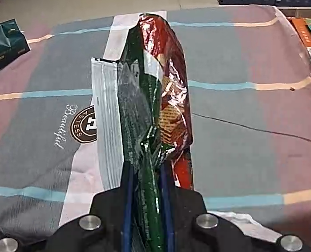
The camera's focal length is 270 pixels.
Looking at the spot at (49, 179) and the spot at (103, 209), the one further back is the spot at (49, 179).
Looking at the spot at (223, 41) and the spot at (306, 66), the one further back is the spot at (223, 41).
Looking at the spot at (85, 125) and the spot at (292, 0), the one further back is the spot at (292, 0).
